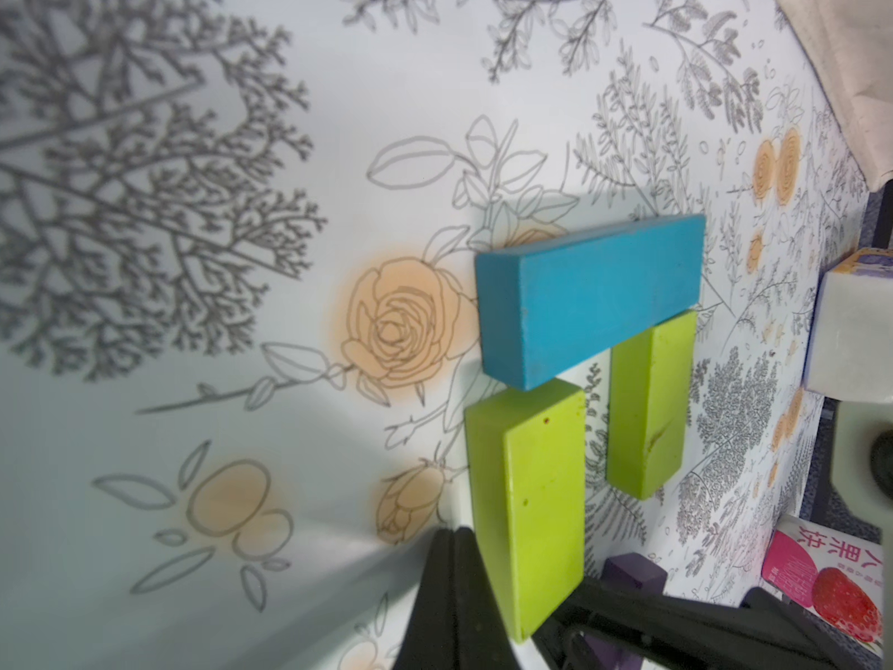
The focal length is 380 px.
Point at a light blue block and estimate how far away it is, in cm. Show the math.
Pixel: (574, 294)
Edge pixels: (580, 232), (606, 348)
Span in pixels = √((606 - 580)² + (348 - 232)²) = 119 px
True span ≈ 3.0 cm
Depth = focal length · true span / span in pixels = 380 · 3.0 / 119 = 9.6 cm
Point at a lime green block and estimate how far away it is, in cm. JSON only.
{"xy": [526, 426], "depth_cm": 8.7}
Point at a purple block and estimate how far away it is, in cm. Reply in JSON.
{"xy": [630, 570], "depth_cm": 15.2}
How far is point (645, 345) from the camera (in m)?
0.119
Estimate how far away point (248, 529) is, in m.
0.067
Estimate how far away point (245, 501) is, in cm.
6.6
